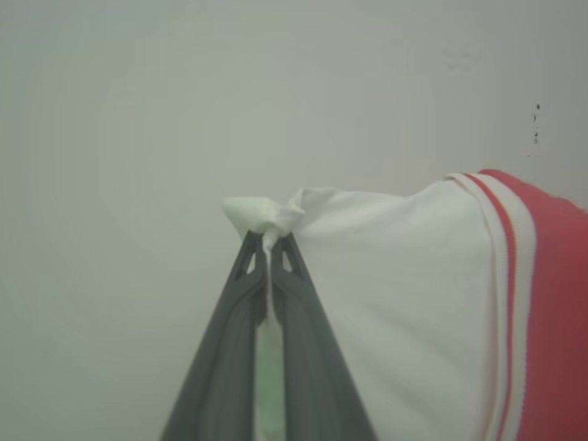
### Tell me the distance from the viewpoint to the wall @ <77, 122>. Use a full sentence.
The z-distance from the camera to the wall @ <77, 122> is 30.6 cm.

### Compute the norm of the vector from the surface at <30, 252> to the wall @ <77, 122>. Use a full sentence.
The wall @ <77, 122> lies at a distance from the surface at <30, 252> of about 15.2 cm.

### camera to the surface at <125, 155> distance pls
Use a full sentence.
The surface at <125, 155> lies at roughly 32.3 cm from the camera.

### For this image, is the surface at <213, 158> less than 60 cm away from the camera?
yes

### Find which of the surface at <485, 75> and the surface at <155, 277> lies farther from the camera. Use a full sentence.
Between the surface at <485, 75> and the surface at <155, 277>, the one lying at greater depth is the surface at <485, 75>.

